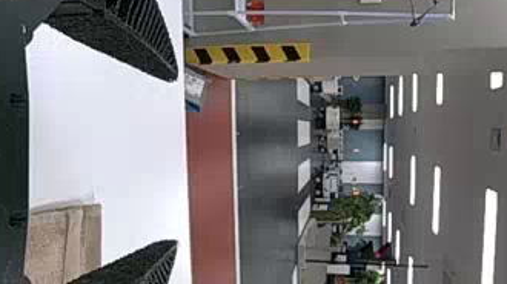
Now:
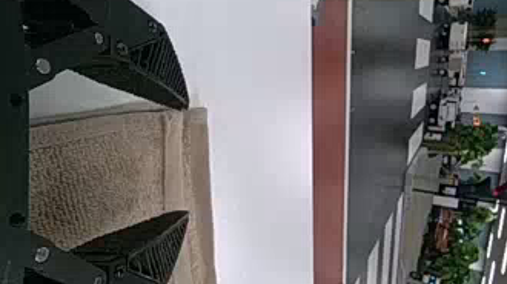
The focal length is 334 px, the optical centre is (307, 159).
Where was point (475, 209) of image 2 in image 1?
[365, 273]
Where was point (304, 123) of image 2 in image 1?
[182, 208]
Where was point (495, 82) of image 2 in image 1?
[367, 156]
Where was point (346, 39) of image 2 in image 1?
[231, 122]
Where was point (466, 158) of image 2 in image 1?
[351, 226]
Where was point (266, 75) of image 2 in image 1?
[148, 174]
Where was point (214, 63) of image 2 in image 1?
[106, 170]
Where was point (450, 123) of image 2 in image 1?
[334, 194]
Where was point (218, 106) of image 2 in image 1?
[108, 201]
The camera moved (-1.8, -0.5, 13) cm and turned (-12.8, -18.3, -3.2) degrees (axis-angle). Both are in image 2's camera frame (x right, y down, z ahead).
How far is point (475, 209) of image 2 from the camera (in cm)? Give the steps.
Match in image 1: (365, 273)
Lens distortion: small
Without the rotation = (365, 273) rotated by (12.8, 18.3, 3.2) degrees = (474, 208)
Parallax in x = 474 - 475 = -1 px, too small to triangulate
Estimated depth: about 1291.7 cm
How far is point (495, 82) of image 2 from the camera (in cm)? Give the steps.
Match in image 1: (367, 156)
Lens distortion: small
Without the rotation = (367, 156) rotated by (12.8, 18.3, 3.2) degrees = (495, 81)
Parallax in y = 81 - 82 = -1 px, too small to triangulate
Estimated depth: about 1321.0 cm
